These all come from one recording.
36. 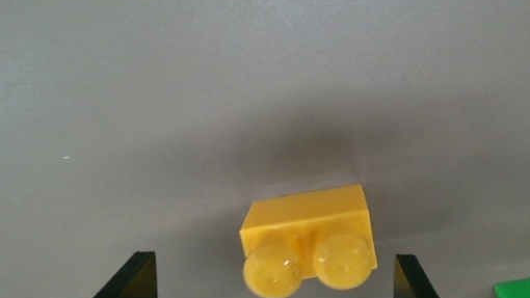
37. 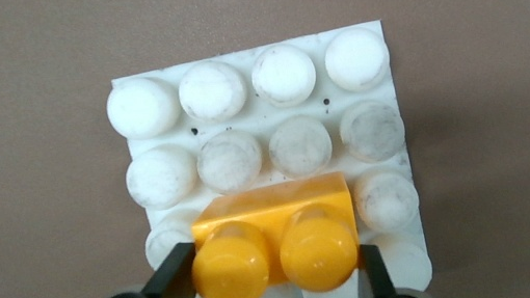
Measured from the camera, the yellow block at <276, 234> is 15.2 cm away.
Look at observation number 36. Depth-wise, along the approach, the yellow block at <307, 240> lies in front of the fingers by 2.3 cm.
